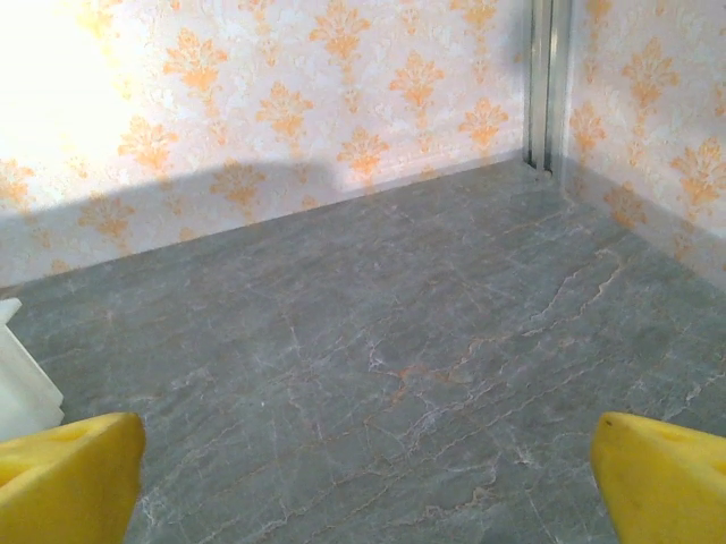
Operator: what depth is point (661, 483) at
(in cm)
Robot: About 7.3cm.
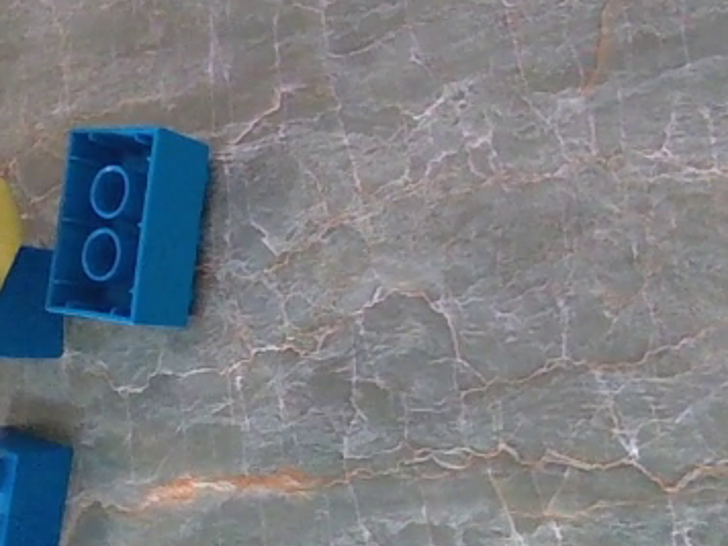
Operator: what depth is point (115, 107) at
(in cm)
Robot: About 23.2cm.
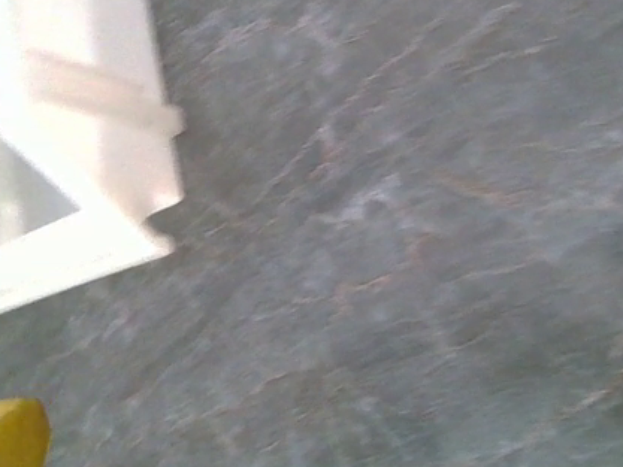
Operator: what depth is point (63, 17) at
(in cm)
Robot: About 21.6cm.
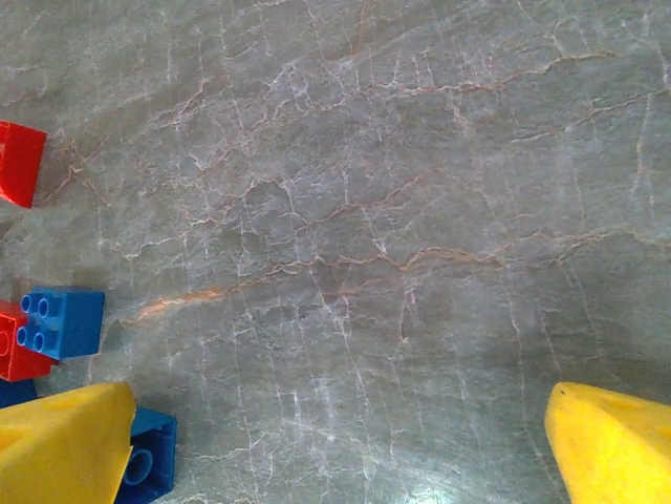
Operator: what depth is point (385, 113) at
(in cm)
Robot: About 14.3cm.
